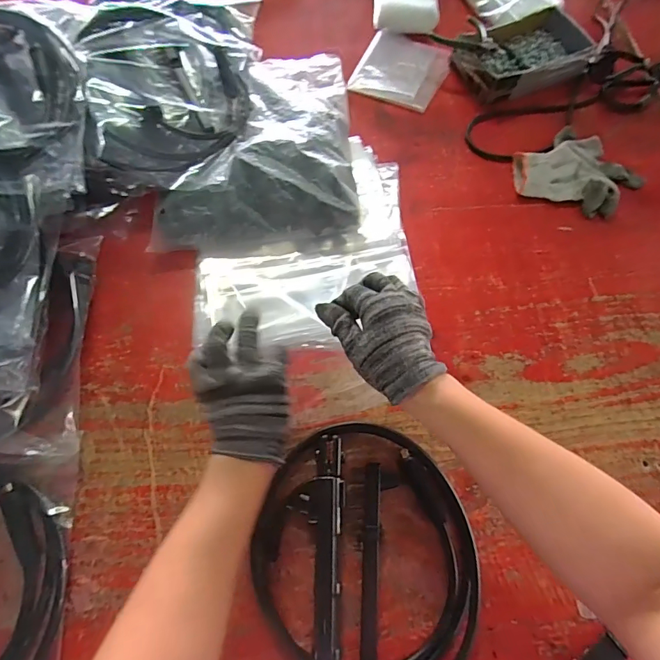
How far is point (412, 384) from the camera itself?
0.34 meters

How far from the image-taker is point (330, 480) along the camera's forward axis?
437mm

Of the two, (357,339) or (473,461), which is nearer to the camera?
(473,461)

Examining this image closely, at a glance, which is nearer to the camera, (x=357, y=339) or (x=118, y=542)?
(x=357, y=339)

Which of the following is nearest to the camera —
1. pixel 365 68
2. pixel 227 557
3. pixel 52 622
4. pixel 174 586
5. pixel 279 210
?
pixel 174 586

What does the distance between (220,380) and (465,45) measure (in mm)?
672

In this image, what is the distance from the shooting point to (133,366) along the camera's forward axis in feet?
1.69

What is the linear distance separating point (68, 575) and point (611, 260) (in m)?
0.73

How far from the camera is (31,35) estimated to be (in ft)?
1.86

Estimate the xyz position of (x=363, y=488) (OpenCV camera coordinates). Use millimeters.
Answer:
(36, 169, 456)

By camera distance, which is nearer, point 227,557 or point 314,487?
point 227,557

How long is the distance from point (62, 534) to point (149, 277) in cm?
30.5

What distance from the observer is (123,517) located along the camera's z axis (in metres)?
0.45

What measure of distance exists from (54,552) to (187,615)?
0.22 metres

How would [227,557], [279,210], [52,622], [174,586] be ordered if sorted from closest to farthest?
1. [174,586]
2. [227,557]
3. [52,622]
4. [279,210]

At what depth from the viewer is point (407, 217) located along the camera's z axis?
604 mm

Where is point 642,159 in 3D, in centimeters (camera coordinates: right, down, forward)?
(47.4, -25.9, 64.9)

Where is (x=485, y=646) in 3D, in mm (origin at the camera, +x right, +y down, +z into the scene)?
(146, 298, 402)

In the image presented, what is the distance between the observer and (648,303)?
0.55m

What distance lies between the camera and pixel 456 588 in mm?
417

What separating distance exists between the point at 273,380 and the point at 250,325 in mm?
55

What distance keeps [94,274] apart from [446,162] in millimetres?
528

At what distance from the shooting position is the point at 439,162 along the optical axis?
25.82 inches
